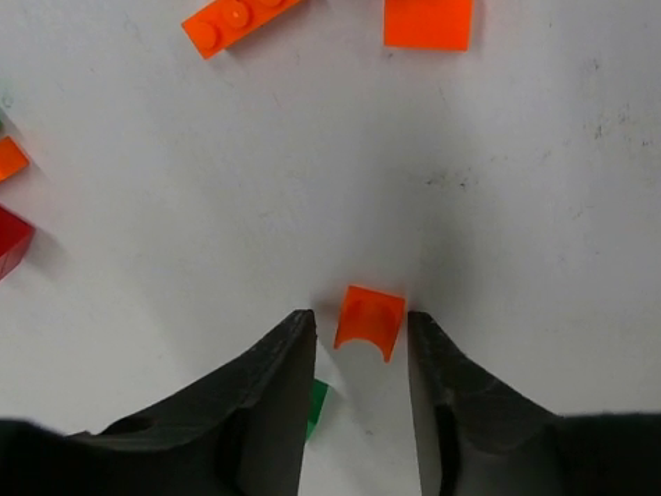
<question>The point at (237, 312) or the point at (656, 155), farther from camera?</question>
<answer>The point at (237, 312).</answer>
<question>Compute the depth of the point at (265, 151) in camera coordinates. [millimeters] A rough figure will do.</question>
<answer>Roughly 128 millimetres.</answer>
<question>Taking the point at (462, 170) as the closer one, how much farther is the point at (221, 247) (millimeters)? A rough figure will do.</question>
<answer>Roughly 28 millimetres.</answer>
